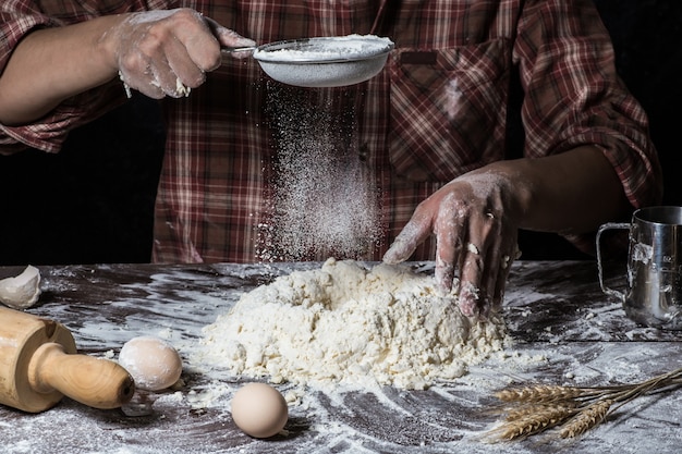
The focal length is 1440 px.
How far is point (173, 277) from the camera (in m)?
1.52
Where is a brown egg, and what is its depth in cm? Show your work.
Position in the image: (150, 363)
Opposite edges: (123, 347), (179, 378)
Span in pixels = sqrt((179 - 123)**2 + (378 - 347)**2) = 64 px
Physical span ~ 5.5 cm
Distance from the camera = focal length * physical span / span in pixels = 1440 * 5.5 / 64 = 123.8 cm
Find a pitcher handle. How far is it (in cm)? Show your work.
Position in the image: (599, 257)
Opposite edges: (608, 294), (609, 222)
Span in pixels = sqrt((609 - 608)**2 + (294 - 222)**2) = 72 px
Physical span ~ 7.0 cm
Distance from the camera = focal length * physical span / span in pixels = 1440 * 7.0 / 72 = 140.0 cm
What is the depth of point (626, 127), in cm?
161.6
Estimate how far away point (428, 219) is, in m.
1.35
